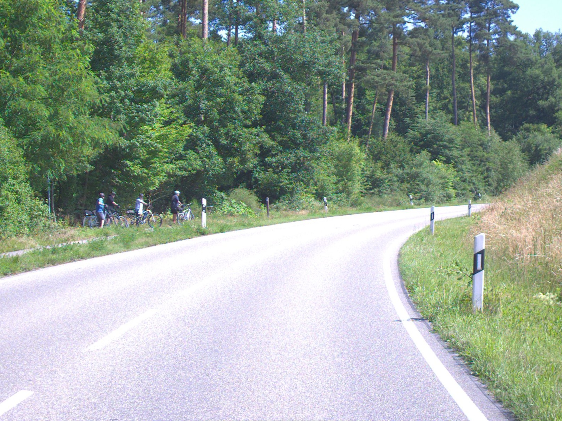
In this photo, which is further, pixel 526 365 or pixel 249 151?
pixel 249 151

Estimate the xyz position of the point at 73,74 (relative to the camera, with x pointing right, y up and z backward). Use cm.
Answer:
(-707, 461, -4100)

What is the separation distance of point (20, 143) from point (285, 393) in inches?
1075

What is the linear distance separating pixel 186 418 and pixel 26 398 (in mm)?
1288

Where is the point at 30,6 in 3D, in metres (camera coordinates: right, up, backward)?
(-8.71, 7.06, -41.73)

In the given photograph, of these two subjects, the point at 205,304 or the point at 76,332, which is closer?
the point at 76,332

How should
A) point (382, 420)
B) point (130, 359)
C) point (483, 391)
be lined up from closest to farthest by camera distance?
point (382, 420)
point (483, 391)
point (130, 359)

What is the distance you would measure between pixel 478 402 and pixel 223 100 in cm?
6366

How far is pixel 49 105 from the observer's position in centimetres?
3970

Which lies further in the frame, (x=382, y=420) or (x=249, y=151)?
(x=249, y=151)

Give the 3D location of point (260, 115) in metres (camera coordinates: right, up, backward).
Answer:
(-1.20, 5.56, -71.24)

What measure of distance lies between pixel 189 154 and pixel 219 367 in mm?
56992

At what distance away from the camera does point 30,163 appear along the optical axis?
122ft

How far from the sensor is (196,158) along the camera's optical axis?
6524 cm

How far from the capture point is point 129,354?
10902 millimetres

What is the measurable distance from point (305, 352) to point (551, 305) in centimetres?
512

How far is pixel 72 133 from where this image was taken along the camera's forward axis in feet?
130

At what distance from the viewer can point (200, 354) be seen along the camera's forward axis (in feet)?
36.1

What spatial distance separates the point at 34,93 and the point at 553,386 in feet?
110

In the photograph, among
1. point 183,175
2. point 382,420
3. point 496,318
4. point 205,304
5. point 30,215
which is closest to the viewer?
point 382,420

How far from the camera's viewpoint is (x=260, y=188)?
249 feet

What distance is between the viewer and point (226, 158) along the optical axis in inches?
2610

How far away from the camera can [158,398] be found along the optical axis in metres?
8.73
